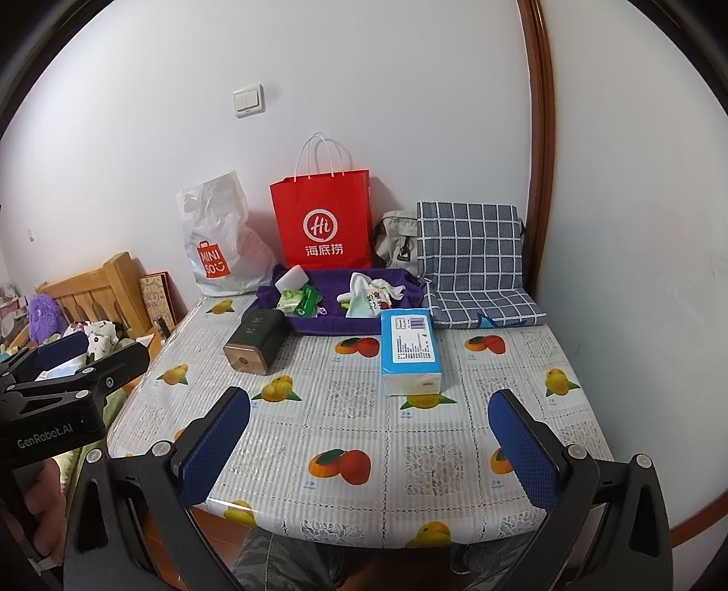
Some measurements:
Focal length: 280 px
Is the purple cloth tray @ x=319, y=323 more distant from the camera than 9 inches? yes
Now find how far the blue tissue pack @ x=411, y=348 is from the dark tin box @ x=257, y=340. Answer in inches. 10.3 inches
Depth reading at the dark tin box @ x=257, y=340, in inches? 18.1 inches
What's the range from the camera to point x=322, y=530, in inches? 10.2 inches
